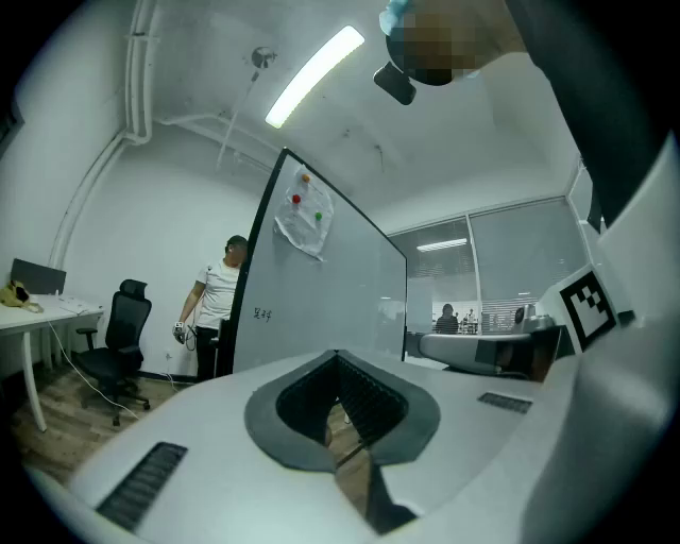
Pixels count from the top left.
In terms of distance to the camera, between the spot at x=387, y=179 and the spot at x=359, y=242 the larger belongs to the spot at x=387, y=179.
As the crow flies, the spot at x=311, y=147 to the spot at x=387, y=179 is 137cm.
In the real scene, the spot at x=200, y=191 and the spot at x=431, y=136 are separated by 329cm, point to point.
The distance separating the spot at x=359, y=242 and the spot at x=363, y=234 is roughly 7cm.
The depth at the spot at x=200, y=191 is 164cm.
The estimated depth of the spot at x=431, y=136 from the camera is 166cm.
